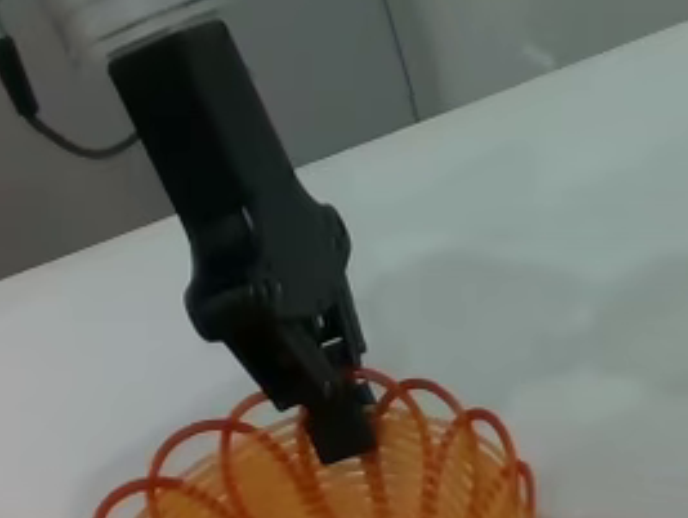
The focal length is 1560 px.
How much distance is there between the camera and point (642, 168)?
2.433 feet

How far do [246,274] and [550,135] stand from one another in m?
0.379

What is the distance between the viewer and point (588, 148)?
0.778m

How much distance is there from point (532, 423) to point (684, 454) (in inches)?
2.51

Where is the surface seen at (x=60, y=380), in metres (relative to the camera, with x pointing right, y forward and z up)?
(-0.122, 0.702, -0.053)

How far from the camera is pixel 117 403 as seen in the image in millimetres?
670

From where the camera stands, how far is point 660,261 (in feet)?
2.164

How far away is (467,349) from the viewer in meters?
0.636

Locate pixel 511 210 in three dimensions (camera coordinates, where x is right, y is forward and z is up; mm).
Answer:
(79, 737, 23)

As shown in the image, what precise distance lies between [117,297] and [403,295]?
0.151 metres

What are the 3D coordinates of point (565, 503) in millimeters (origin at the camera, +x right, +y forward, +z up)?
(76, 530, -84)

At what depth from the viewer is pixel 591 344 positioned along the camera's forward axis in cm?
61.6

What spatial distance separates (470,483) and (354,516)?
0.039 meters

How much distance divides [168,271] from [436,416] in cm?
21.3

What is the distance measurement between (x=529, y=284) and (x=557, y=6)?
86.5 centimetres

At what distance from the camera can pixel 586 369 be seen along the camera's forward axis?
60.0cm

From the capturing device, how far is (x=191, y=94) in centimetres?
44.9

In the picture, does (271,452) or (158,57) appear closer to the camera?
(158,57)

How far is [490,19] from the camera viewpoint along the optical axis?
5.597 feet
